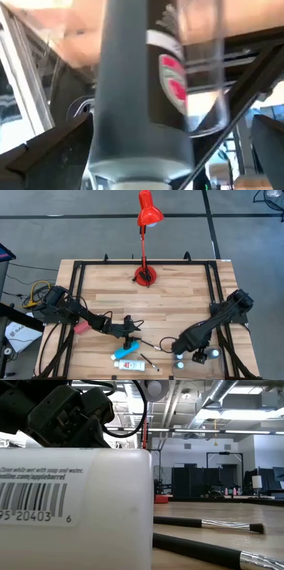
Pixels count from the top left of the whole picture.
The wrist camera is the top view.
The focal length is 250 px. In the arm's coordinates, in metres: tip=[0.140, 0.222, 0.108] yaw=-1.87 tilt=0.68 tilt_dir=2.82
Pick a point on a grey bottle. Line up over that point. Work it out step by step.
Grey bottle: pixel (140, 72)
Going straight down, the gripper lands at: (173, 123)
Offset right in the image ≈ -0.015 m
Offset up in the image ≈ 0.003 m
Image right, in the arm's axes = (cos(yaw), sin(yaw)) = (cos(-1.87), sin(-1.87)) = (-0.295, -0.956)
Image up, in the arm's axes = (-sin(yaw), cos(yaw)) = (0.956, -0.295)
Move = offset right × image right + offset up × image up = -0.015 × (-0.295, -0.956) + 0.003 × (0.956, -0.295) = (0.007, 0.013) m
Goal = tip + move = (0.140, 0.222) + (0.007, 0.013) = (0.147, 0.235) m
Distance to move = √(0.007² + 0.013²) = 0.015 m
Lined up before the move (within 0.02 m)? 0.015 < 0.02, so yes
